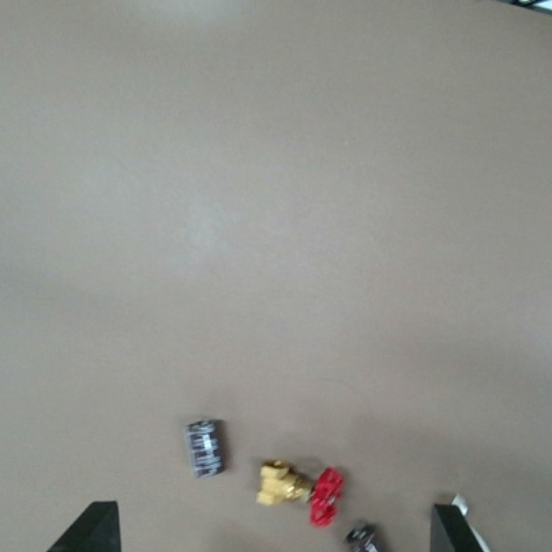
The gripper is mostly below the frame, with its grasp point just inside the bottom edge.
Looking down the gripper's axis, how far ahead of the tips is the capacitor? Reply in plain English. Roughly 306mm ahead of the tips.
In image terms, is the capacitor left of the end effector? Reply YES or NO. YES
